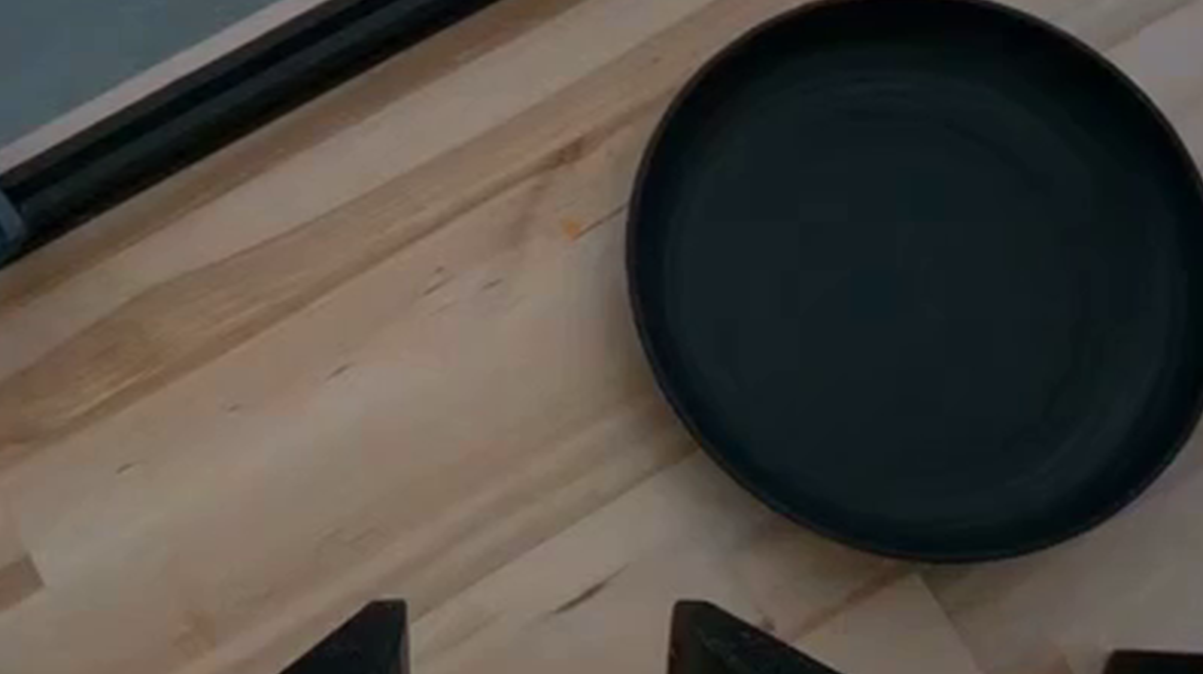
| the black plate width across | 0.195 m |
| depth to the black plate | 0.339 m |
